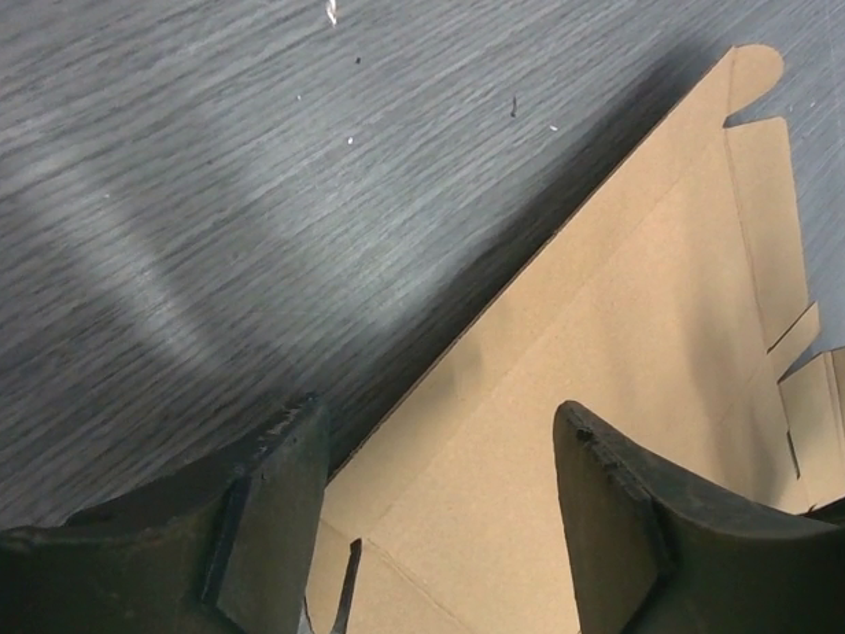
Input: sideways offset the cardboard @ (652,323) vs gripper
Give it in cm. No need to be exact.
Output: Centering the tool tip on the cardboard @ (652,323) calls for a sideways translation of 8 cm right.
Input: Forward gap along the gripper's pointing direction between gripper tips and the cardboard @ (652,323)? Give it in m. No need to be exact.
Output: Projected onto the approach axis, the distance from the fingertips to the cardboard @ (652,323) comes to 0.07 m.
